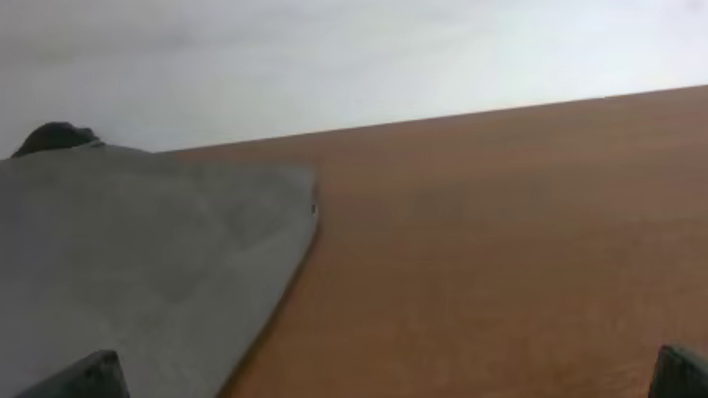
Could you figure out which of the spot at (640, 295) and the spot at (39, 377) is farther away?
The spot at (640, 295)
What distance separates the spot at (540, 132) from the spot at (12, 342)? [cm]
About 47.3 cm
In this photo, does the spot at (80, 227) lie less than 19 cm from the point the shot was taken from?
No
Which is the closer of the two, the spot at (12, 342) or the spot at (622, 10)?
The spot at (12, 342)
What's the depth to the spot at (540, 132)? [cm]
About 54.9 cm
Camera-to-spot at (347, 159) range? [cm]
About 54.7 cm
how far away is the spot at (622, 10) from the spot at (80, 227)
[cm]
About 56.4 cm
